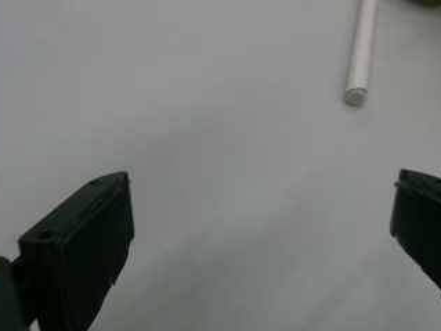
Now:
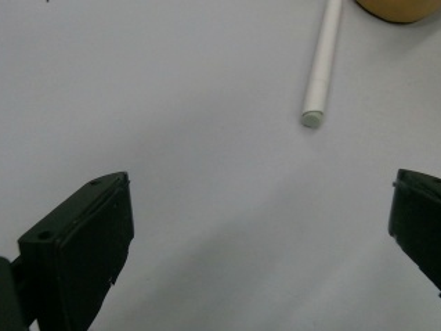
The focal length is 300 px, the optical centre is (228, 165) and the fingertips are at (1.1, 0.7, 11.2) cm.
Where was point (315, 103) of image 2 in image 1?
[359, 81]
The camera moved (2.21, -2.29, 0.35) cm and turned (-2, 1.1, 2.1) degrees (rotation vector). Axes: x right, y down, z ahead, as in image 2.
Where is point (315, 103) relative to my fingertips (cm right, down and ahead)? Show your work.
Match in image 1: (359, 81)
Lens distortion: small
With the camera's turn undone = (359, 81) rotated by (2, -1.1, -2.1) degrees = (350, 66)
Parallax in y = 66 − 103 = -37 px
Pixels from centre = 66 − 165 = -99 px
Depth = (focal length × move down − pixels from centre × move ahead) / parallax = (300 × (-2.29) − (-99) × 0.35) / (-37) = (-687 − (-34.65)) / (-37) = -652.35 / (-37) = 17.6 cm
Right of the camera = (x − centre x) × depth / focal length = (315 − 228) × 17.6 / 300 = 5.1 cm
Down from the camera = (y − centre y) × depth / focal length = (103 − 165) × 17.6 / 300 = -3.6 cm
From the fingertips = (right, down, depth) − fingertips = (5.1, -3.6, 17.6) − (1.1, 0.7, 11.2) = (4.0, -4.3, 6.4) cm
Would closing now pinch that exact spot? no
